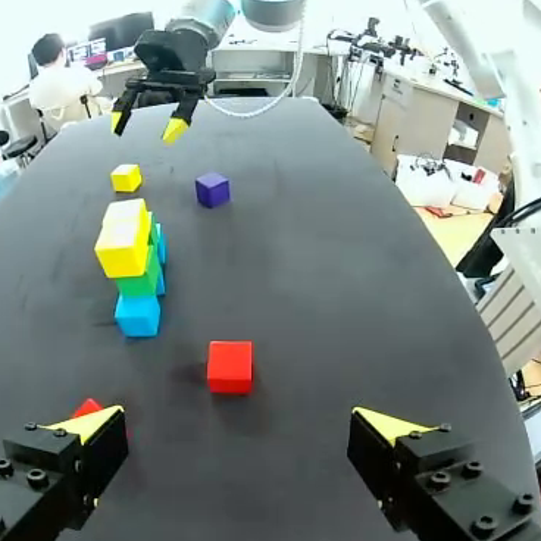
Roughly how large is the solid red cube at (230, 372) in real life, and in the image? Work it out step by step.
Actual size ≈ 3.8 cm
Opposite edges: (230, 341), (230, 393)
Size in pixels = 393 - 341 = 52 px
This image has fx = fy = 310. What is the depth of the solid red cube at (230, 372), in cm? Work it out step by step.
Depth = focal length × actual size / size in pixels = 310 × 3.8 / 52 = 22.7 cm
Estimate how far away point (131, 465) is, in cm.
19.4
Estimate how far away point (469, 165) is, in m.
1.656
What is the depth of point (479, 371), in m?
0.225
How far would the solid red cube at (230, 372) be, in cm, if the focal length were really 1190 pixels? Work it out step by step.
Depth = focal length × actual size / size in pixels = 1190 × 3.8 / 52 = 87.0 cm
